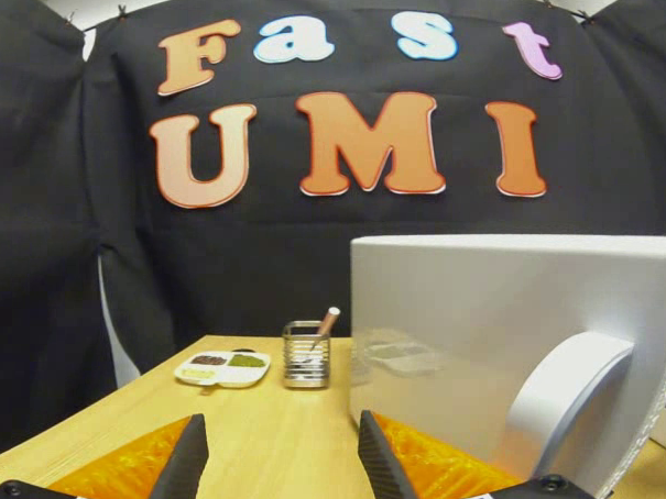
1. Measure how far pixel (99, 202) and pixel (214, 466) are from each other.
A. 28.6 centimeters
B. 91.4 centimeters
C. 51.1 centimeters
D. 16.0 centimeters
B
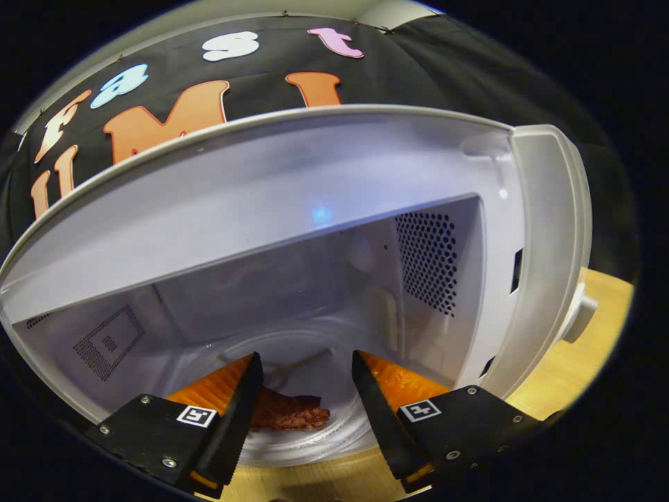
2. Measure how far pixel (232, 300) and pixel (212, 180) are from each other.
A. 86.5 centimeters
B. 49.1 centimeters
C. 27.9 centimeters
C
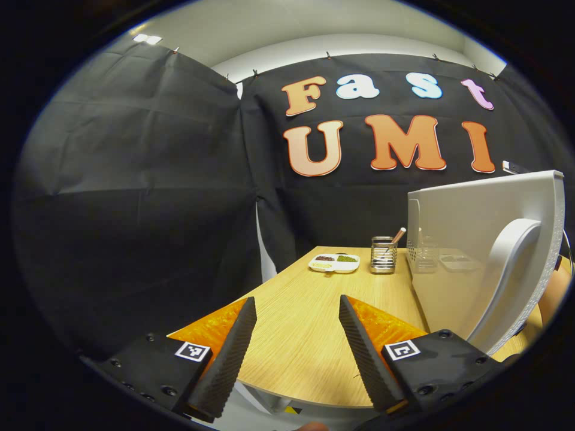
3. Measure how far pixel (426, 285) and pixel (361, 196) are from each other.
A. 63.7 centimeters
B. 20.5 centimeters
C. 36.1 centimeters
A
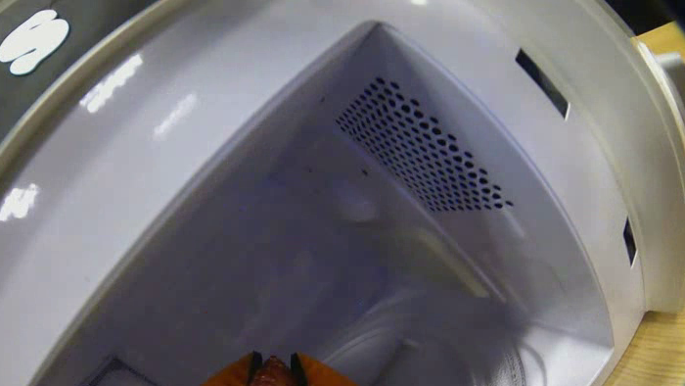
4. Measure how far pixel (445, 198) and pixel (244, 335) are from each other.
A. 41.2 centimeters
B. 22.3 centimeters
B
